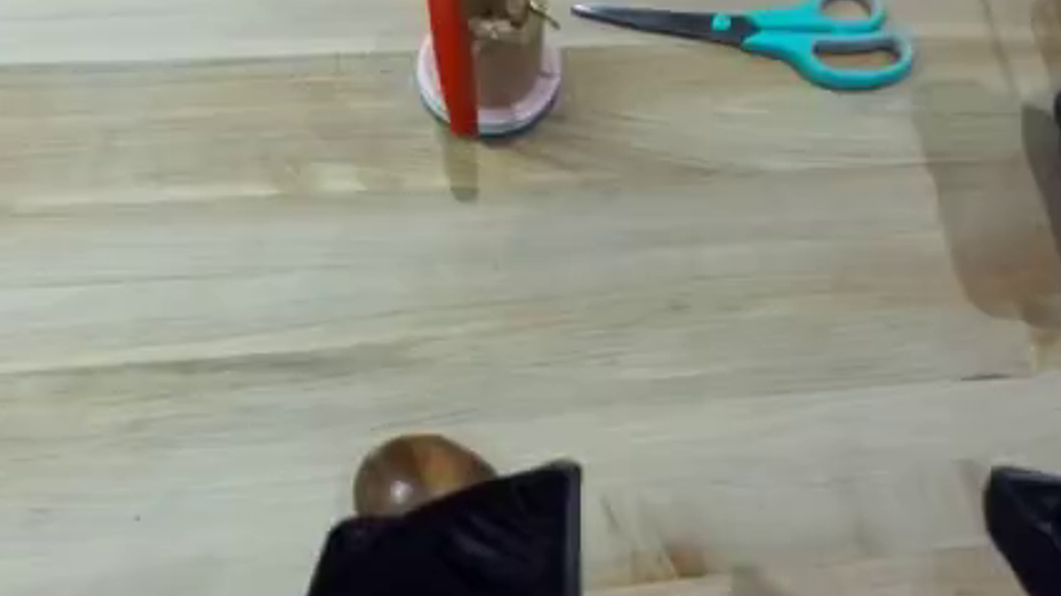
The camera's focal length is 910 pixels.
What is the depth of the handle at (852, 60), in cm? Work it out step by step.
Physical size ≈ 8.1 cm
Endpoints: (779, 59), (911, 62)
Size in pixels = √((911 − 779)² + (62 − 59)²) = 132 px
Depth = focal length × physical size / size in pixels = 910 × 8.1 / 132 = 55.8 cm
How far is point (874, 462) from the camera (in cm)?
48.6
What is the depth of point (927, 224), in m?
0.536
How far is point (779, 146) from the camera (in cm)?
54.2
